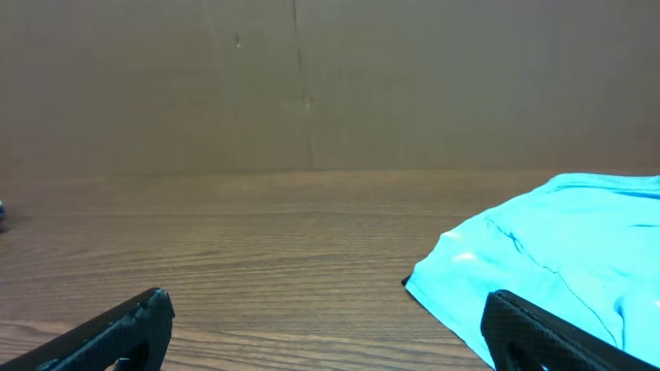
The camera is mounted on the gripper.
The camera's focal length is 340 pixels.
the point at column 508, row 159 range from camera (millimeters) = 593
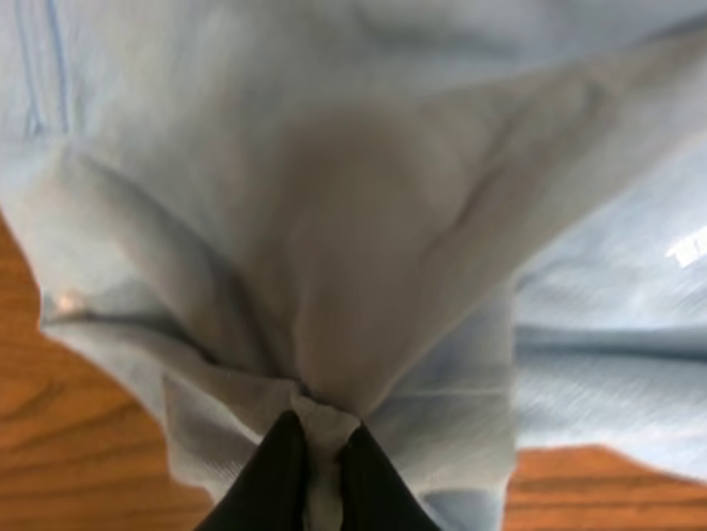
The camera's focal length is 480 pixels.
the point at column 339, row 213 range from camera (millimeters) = 132
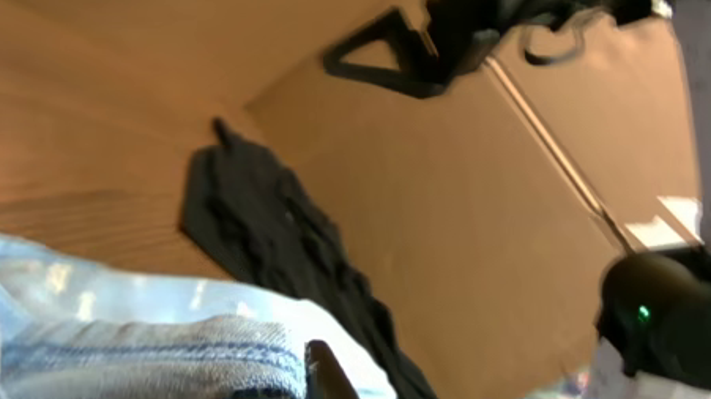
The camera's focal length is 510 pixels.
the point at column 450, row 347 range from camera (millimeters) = 965
